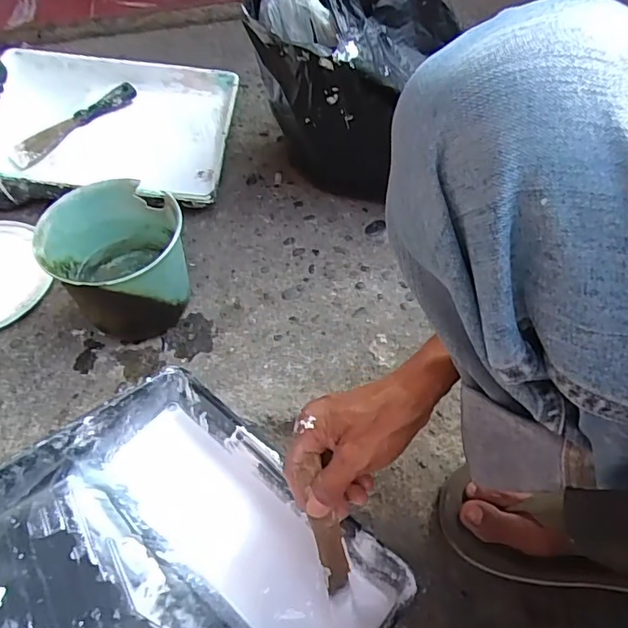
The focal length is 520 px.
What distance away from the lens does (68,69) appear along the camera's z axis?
0.812 meters

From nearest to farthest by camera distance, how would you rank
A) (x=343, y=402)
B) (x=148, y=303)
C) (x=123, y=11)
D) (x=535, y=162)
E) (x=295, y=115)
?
(x=535, y=162)
(x=343, y=402)
(x=148, y=303)
(x=295, y=115)
(x=123, y=11)

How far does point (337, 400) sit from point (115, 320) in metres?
0.287

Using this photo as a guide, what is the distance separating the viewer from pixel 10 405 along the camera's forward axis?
537 millimetres

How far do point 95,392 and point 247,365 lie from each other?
0.161 meters

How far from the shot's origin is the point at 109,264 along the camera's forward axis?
605 mm

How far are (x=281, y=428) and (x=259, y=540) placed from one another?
0.124 metres

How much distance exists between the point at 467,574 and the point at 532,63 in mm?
414

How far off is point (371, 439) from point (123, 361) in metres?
0.340

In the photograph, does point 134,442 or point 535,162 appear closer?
point 535,162

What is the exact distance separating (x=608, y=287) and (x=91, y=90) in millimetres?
878

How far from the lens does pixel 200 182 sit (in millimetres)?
719

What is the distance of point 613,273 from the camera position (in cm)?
17.2

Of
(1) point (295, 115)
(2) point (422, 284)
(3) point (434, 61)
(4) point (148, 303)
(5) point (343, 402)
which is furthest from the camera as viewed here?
(1) point (295, 115)

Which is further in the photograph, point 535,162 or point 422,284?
point 422,284

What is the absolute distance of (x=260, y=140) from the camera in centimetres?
80.4

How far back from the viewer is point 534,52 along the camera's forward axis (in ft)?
0.519

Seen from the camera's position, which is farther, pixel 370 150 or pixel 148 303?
pixel 370 150

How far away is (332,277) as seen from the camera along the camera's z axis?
2.076 ft

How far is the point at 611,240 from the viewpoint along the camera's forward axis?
0.167m

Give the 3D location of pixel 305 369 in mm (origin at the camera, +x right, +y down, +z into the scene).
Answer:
(-9, 59, 559)

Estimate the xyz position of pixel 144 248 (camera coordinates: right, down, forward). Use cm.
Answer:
(-20.1, -7.7, 61.5)

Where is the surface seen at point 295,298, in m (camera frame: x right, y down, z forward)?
(-0.022, -0.019, 0.618)
